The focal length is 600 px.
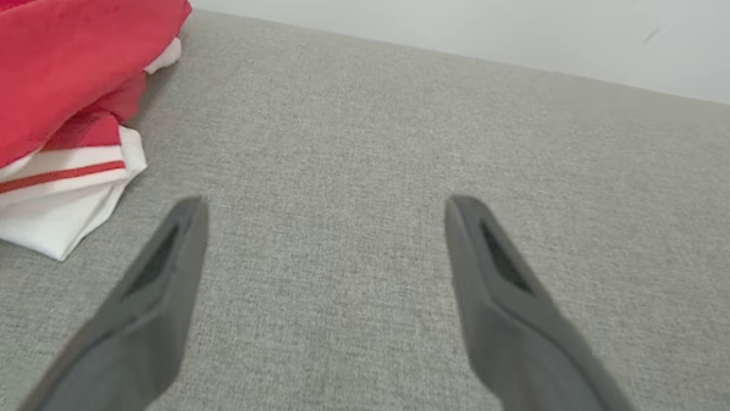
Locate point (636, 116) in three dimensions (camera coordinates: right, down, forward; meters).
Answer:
(0.175, -0.058, 0.395)

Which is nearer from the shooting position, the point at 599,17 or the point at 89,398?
the point at 89,398

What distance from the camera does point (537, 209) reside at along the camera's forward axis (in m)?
0.283

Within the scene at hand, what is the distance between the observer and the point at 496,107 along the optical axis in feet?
1.190

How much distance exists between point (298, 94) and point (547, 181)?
0.463ft

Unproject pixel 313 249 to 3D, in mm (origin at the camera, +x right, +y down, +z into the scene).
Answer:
(-21, 17, 236)

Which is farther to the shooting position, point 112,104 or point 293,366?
point 112,104

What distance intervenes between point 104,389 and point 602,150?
0.320 meters

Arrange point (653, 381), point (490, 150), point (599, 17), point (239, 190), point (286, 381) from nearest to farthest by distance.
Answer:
point (286, 381) < point (653, 381) < point (239, 190) < point (490, 150) < point (599, 17)

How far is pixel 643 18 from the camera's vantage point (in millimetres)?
591

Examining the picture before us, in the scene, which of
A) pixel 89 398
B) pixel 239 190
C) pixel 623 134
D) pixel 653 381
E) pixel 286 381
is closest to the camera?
pixel 89 398

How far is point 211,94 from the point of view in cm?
31.5

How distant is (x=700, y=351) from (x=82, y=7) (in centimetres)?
28.1

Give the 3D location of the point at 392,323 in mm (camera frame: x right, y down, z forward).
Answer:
(9, 43, 217)

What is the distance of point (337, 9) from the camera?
59.0 centimetres

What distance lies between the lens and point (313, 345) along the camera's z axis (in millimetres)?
204

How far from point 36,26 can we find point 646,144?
0.327 meters

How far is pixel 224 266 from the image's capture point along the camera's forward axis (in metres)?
0.222

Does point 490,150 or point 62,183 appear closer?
point 62,183

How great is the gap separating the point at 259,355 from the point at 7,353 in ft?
0.266

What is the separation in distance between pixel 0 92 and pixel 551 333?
0.607ft

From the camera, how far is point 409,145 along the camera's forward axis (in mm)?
306

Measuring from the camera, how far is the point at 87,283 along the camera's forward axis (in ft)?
0.670
